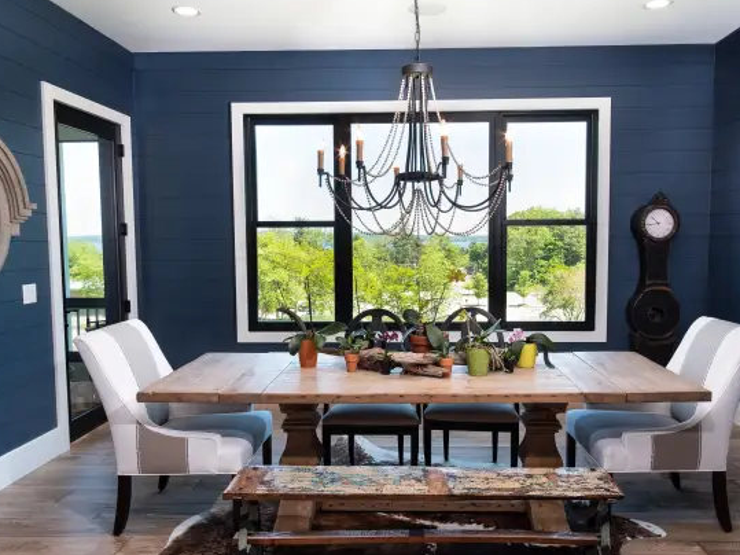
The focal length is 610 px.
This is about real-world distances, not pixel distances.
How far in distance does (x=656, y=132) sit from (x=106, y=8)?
3.83m

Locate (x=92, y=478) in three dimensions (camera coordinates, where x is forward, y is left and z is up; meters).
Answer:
(3.32, 1.48, -1.08)

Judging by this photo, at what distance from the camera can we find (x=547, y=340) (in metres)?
2.82

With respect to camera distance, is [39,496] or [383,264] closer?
[39,496]

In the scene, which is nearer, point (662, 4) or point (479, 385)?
point (479, 385)

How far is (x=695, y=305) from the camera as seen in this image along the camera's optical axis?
14.7 ft

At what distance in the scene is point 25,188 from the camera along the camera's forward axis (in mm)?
3279

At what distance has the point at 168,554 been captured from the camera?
97.7 inches

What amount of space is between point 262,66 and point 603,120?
8.42 ft

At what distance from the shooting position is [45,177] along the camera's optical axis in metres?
3.62

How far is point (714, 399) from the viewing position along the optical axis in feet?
8.06

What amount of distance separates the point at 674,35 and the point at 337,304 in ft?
10.2

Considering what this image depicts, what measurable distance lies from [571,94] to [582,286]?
1444 mm

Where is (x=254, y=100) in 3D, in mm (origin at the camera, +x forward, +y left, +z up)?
(4612, 860, 1326)

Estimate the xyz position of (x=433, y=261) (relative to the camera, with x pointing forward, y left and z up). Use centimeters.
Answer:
(468, -50, 12)

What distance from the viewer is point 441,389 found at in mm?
2413

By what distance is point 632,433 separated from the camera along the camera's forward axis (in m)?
2.47

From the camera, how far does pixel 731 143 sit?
415 centimetres

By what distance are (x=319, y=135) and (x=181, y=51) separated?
3.86 ft

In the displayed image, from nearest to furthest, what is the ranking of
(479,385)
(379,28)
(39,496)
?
(479,385) → (39,496) → (379,28)

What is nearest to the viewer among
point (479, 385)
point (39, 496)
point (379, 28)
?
point (479, 385)

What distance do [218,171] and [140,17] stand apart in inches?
46.0

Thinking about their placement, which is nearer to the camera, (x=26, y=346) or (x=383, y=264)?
(x=26, y=346)
